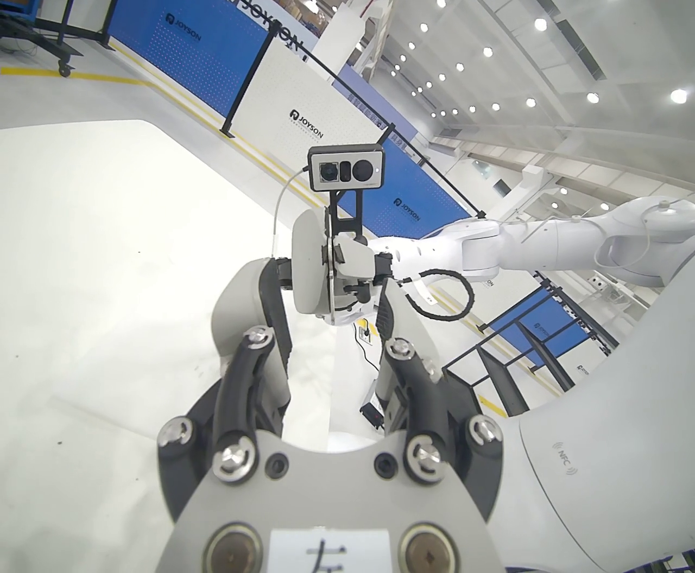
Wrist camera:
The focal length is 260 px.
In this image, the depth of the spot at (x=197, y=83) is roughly 2.60 m.
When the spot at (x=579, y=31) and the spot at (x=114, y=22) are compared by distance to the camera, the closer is the spot at (x=114, y=22).
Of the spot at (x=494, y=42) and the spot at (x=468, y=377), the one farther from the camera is the spot at (x=494, y=42).
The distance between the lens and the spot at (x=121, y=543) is 0.17 m.
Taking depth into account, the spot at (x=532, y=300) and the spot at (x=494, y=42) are 4.67 m apart.
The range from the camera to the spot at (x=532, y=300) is 3.92 m.
